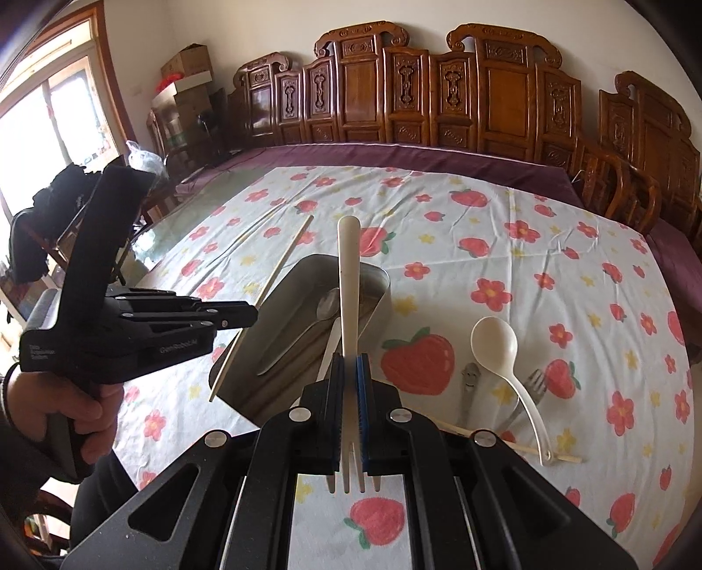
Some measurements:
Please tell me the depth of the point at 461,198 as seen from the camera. The estimated depth of the point at 461,198 from the camera is 488 mm.
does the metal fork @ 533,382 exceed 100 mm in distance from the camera Yes
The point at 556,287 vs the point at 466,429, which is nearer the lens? Of the point at 466,429 and the point at 556,287, the one nearer the lens is the point at 466,429.
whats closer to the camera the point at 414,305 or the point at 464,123 Of the point at 464,123 and the point at 414,305, the one nearer the lens is the point at 414,305.
